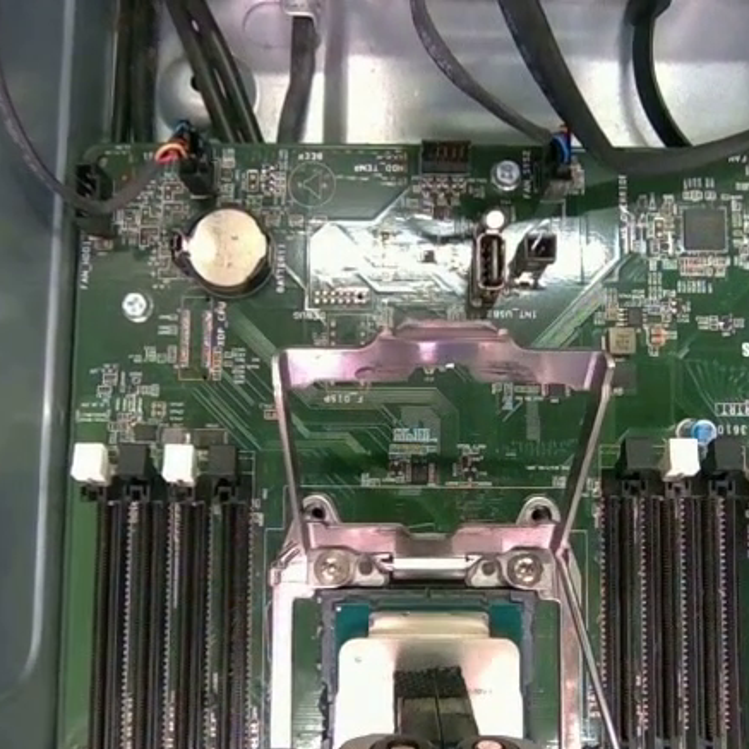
Grasp planning: width of the chip seen at (701, 223)?
Roughly 11 mm.

What's the distance to the chip seen at (701, 223) from the camera position?
Its depth is about 176 mm.

